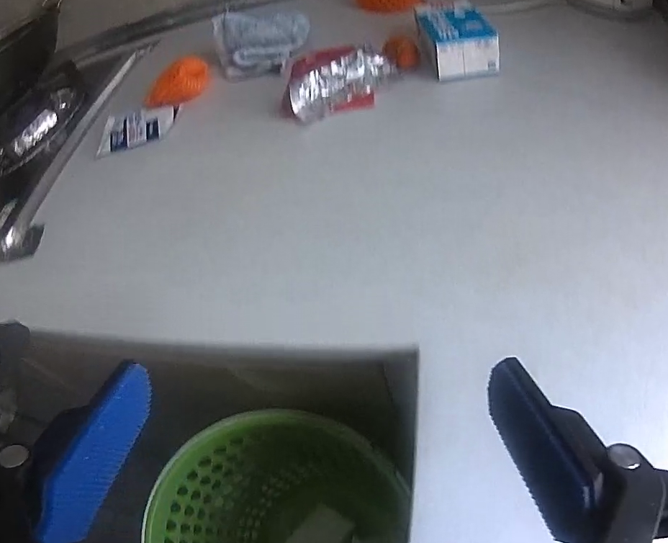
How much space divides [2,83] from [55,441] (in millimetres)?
588

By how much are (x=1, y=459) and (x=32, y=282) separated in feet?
1.218

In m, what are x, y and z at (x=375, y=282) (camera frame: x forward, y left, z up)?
(0.284, -0.026, -0.007)

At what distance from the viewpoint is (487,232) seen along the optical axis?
287 millimetres

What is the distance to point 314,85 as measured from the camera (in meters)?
0.394

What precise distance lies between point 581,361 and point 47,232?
486 millimetres

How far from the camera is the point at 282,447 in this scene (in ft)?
1.522

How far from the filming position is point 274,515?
545mm

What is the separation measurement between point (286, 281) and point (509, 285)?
0.146m

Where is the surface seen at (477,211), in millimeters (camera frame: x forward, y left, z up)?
(298, -100, 41)

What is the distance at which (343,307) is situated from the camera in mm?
278

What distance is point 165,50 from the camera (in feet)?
1.967

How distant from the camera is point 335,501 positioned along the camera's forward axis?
541 millimetres

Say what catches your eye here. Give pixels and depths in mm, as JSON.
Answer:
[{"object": "green perforated basket", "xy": [152, 519], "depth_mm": 364}, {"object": "white-blue wrapper", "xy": [138, 129], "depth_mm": 454}, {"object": "white block", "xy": [314, 541], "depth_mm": 510}, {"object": "pale bag", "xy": [260, 34], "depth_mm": 466}, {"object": "red foil wrapper", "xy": [333, 85], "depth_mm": 400}, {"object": "blue-white box", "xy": [458, 41], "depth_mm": 359}]

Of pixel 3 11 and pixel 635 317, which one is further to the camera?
pixel 3 11

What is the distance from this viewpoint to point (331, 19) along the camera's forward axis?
52.7 cm

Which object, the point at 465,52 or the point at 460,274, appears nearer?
the point at 460,274
